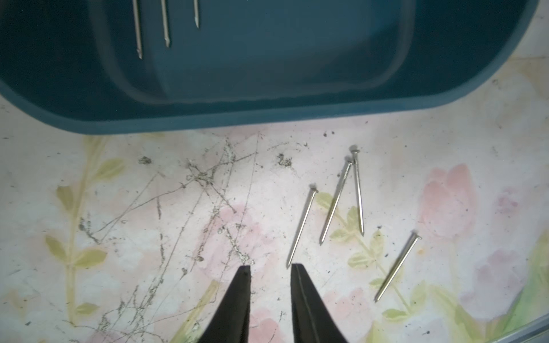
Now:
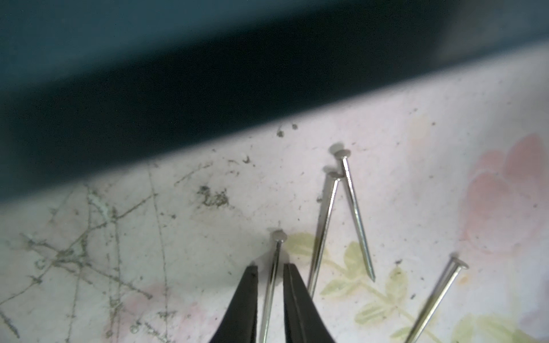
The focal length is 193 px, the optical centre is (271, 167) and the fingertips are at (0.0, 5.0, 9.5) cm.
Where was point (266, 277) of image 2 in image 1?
[301, 216]
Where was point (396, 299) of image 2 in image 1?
[375, 254]
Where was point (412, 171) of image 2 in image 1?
[392, 171]
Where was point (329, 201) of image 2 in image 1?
[344, 177]
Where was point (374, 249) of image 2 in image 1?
[365, 214]
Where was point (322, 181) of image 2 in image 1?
[342, 165]
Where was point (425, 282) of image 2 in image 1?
[395, 246]
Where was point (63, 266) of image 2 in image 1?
[199, 181]
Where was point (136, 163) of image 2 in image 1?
[252, 134]
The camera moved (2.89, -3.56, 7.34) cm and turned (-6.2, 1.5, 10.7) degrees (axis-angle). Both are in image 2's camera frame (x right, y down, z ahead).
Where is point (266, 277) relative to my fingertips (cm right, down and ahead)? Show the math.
Same point in image 1: (301, 216)
Lens distortion: small
With the camera's turn undone = (301, 216) rotated by (6.2, -1.5, -10.7) degrees = (302, 188)
Disparity in y = 188 − 277 = -89 px
Pixels from centre = 188 − 167 = 21 px
Depth = (focal length × move down − pixels from centre × move ahead) ÷ disparity = (193 × (-3.56) − 21 × 7.34) ÷ (-89) = (-687.08 − 154.14) ÷ (-89) = -841.22 ÷ (-89) = 9.5 cm
Right of the camera ≈ -0.2 cm
Down from the camera ≈ 5.0 cm
From the fingertips = (right, down, depth) − fingertips = (-0.2, 5.0, 9.5) − (0.0, 5.0, 9.5) = (-0.2, 0.0, 0.0) cm
Between the fingers? yes
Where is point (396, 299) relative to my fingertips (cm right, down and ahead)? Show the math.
Same point in image 1: (375, 254)
Lens distortion: small
With the camera's turn undone = (375, 254) rotated by (6.2, -1.5, -10.7) degrees = (377, 210)
Disparity in y = 210 − 299 = -89 px
Pixels from centre = 210 − 167 = 43 px
Depth = (focal length × move down − pixels from centre × move ahead) ÷ disparity = (193 × (-3.56) − 43 × 7.34) ÷ (-89) = (-687.08 − 315.62) ÷ (-89) = -1002.7 ÷ (-89) = 11.3 cm
Right of the camera ≈ 7.4 cm
Down from the camera ≈ 7.3 cm
From the fingertips = (right, down, depth) − fingertips = (7.4, 7.3, 11.3) − (0.0, 5.0, 9.5) = (7.4, 2.3, 1.8) cm
Between the fingers? no
